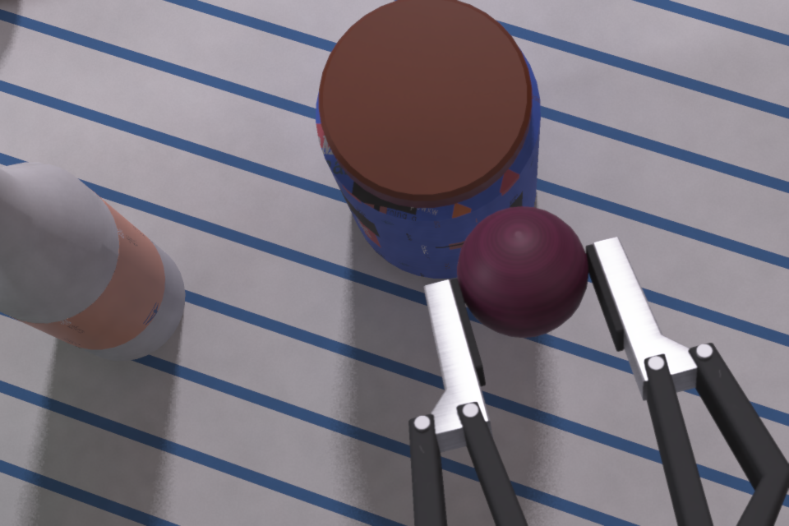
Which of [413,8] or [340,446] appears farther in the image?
[340,446]

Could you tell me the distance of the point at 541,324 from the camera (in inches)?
17.57

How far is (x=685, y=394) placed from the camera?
64.4cm

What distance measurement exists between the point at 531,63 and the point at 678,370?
289 mm

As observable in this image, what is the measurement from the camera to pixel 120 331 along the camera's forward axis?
61.0 cm

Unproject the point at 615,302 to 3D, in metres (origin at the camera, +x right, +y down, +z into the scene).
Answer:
(0.069, 0.012, 0.440)

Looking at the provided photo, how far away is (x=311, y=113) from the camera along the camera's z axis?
686mm

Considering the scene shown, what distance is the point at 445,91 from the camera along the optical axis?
20.90 inches

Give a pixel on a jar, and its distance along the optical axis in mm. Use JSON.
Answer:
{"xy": [428, 128], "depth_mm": 529}

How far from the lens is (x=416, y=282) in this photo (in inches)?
26.19

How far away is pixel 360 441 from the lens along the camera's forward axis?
0.653 m

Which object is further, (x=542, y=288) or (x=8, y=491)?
(x=8, y=491)

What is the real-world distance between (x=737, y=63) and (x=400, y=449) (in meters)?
0.244

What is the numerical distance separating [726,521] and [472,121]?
0.232m

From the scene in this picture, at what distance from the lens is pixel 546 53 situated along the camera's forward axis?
26.86 inches

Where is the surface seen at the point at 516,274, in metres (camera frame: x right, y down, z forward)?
(0.038, 0.003, 0.438)

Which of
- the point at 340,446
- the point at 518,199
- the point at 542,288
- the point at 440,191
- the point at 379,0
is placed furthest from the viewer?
the point at 379,0

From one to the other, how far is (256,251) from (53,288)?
16.2cm
